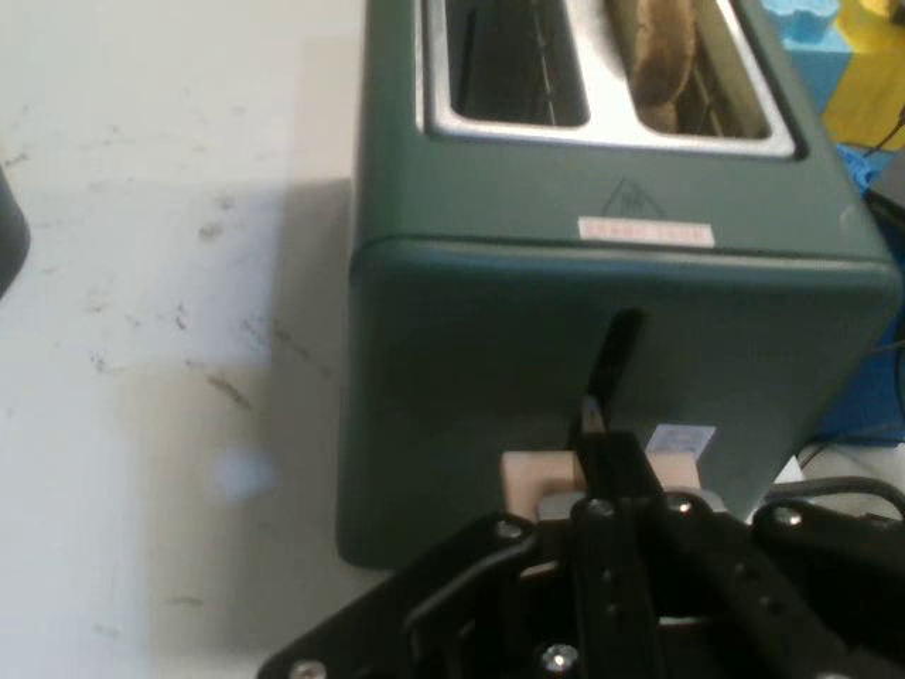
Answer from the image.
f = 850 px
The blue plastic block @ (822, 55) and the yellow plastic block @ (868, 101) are 0.117 metres apart.
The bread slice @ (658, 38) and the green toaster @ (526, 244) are 0.077 metres apart.
